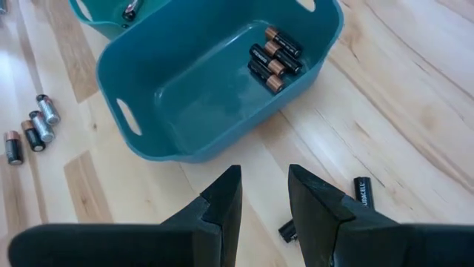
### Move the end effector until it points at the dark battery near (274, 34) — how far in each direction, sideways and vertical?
Jog 2.7cm to the right and 6.8cm up.

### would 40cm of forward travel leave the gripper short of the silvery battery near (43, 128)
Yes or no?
No

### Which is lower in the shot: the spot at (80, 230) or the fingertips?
The spot at (80, 230) is lower in the shot.

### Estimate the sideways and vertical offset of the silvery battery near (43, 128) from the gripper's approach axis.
You'd move 26.9cm to the left and 4.4cm down.

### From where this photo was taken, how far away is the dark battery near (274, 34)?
About 27.3cm from the camera.

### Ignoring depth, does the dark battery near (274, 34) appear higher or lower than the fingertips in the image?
The dark battery near (274, 34) is higher in the image.

